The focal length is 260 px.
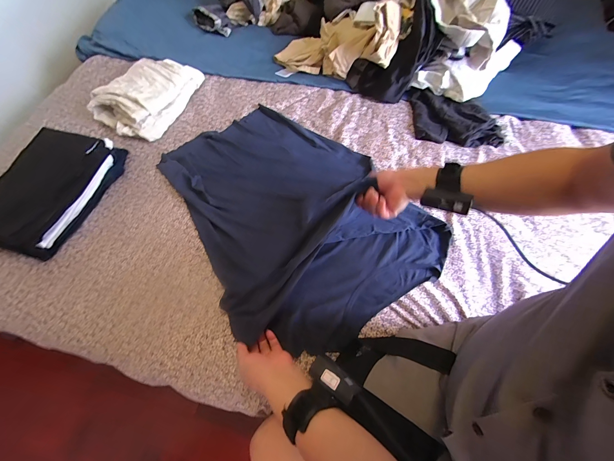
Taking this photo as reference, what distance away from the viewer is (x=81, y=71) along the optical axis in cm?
84.0

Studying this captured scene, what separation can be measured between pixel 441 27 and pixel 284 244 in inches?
26.23

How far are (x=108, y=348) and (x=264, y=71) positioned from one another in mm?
831

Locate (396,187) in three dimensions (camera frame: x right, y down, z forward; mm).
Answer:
(162, -78, 470)

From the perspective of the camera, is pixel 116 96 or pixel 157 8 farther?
pixel 157 8

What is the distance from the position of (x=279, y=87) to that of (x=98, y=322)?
2.476ft

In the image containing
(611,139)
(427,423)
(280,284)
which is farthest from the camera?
(611,139)

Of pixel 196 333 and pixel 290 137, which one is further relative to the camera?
pixel 290 137

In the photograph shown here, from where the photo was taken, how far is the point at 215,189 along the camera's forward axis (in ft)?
2.062

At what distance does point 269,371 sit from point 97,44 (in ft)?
3.704

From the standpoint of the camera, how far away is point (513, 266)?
1.786 feet

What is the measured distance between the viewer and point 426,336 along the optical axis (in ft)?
1.444

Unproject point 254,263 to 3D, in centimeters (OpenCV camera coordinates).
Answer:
(-10.8, 6.7, 53.0)

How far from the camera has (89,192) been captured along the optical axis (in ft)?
1.985

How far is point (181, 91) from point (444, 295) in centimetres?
85.2

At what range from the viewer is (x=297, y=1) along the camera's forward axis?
0.841 meters

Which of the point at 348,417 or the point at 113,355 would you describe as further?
the point at 113,355

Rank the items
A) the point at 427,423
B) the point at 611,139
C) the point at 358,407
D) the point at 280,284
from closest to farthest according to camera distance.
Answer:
the point at 358,407, the point at 427,423, the point at 280,284, the point at 611,139

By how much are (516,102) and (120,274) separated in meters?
1.081

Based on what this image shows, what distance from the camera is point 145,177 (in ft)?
2.167

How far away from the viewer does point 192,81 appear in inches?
30.42

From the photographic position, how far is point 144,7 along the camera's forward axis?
89.6cm

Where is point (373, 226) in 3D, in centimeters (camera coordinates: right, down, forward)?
(14.8, -0.8, 57.8)
